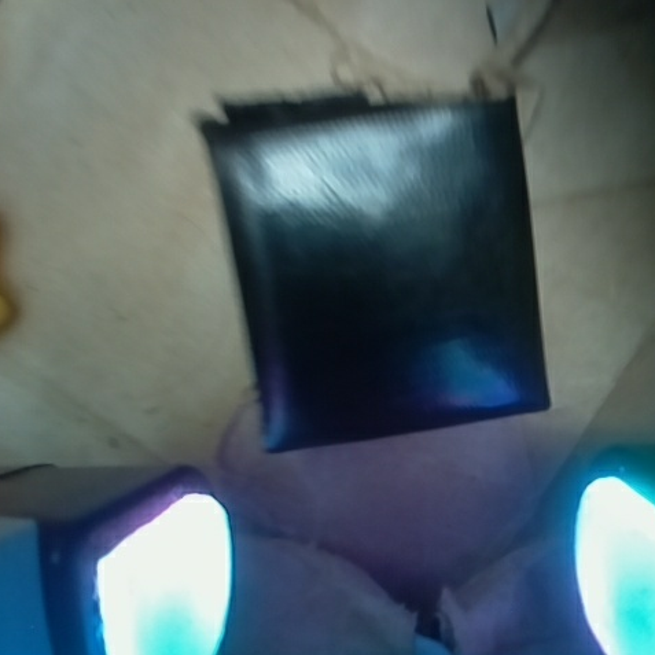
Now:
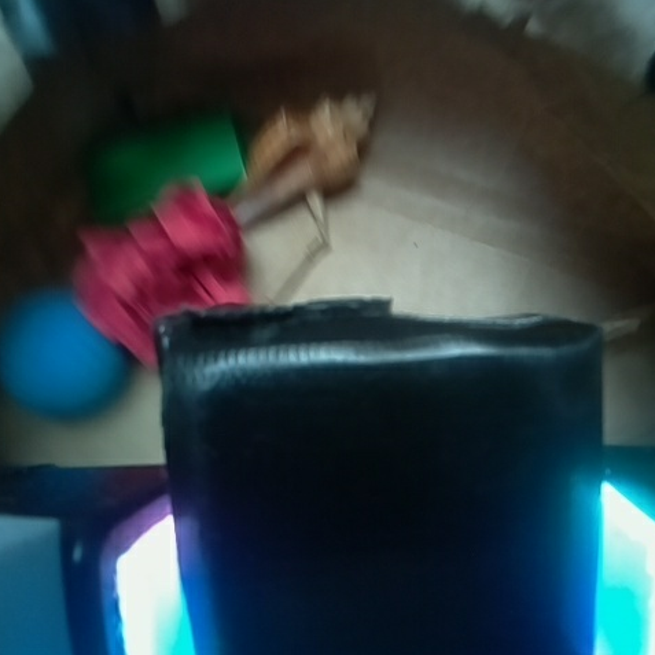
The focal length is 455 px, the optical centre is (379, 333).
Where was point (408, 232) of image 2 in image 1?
out of view
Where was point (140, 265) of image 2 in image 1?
out of view
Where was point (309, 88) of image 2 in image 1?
out of view
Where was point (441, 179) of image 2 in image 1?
out of view
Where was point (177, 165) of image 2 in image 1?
out of view
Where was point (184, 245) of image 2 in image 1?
out of view
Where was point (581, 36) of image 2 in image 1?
out of view
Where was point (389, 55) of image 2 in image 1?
out of view
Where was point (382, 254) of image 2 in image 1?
out of view
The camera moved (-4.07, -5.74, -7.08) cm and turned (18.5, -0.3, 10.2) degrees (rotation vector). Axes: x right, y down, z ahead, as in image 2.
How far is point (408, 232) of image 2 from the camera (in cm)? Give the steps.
Same point in image 1: out of view, so can't triangulate
Depth ≈ 17.9 cm
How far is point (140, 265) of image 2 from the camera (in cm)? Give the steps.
Same point in image 1: out of view, so can't triangulate
Depth ≈ 13.4 cm
